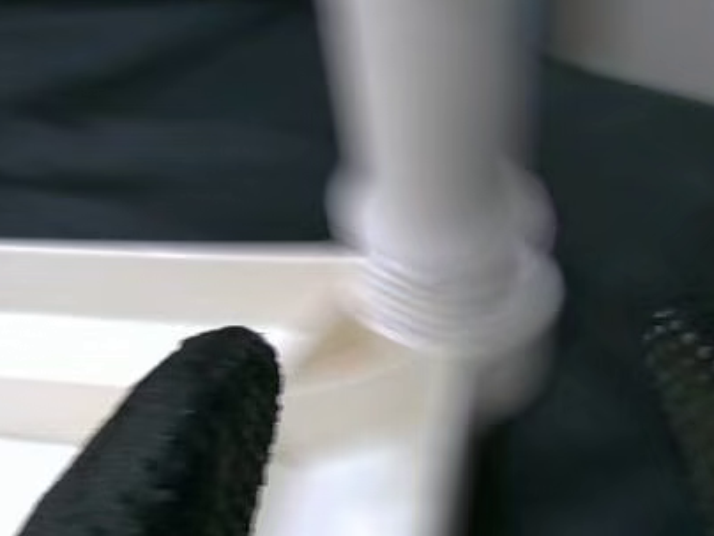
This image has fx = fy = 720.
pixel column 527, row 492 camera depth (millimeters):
166
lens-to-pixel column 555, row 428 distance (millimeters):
175
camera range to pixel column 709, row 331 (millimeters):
85
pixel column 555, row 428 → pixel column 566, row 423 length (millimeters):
3
